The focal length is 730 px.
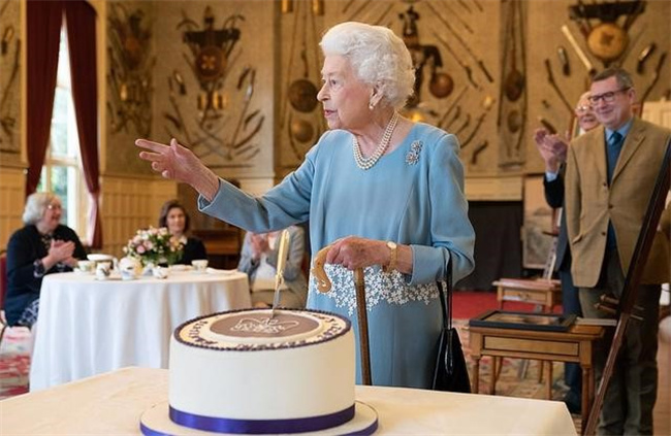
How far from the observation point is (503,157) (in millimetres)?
11781

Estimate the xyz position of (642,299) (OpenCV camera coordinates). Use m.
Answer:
(1.48, 0.39, 3.54)

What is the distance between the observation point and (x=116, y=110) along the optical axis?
11727 mm

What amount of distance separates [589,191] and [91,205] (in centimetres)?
893

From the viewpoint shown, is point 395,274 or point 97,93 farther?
point 97,93

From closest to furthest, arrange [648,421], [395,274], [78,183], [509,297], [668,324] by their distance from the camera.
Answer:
1. [395,274]
2. [648,421]
3. [509,297]
4. [668,324]
5. [78,183]

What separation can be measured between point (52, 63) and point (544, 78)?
7.15 metres

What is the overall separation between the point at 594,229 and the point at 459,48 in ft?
29.9

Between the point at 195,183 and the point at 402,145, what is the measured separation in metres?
0.51

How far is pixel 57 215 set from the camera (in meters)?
5.45

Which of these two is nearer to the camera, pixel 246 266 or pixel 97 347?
pixel 97 347

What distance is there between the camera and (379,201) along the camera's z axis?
5.86 feet

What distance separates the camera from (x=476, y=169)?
12.1m

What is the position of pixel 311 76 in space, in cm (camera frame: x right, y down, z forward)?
(-42, -244, 1265)

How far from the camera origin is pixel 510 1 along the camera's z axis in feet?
38.1

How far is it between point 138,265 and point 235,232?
7000 millimetres

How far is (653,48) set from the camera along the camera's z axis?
10.8 m

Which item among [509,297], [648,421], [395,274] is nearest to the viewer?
[395,274]

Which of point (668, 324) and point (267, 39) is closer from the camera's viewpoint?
point (668, 324)

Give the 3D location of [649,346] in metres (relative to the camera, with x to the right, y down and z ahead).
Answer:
(1.54, 0.63, 3.60)

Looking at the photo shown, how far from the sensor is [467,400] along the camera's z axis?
1.27 meters

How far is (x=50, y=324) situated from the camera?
4.44 meters

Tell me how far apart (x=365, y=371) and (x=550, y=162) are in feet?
9.16
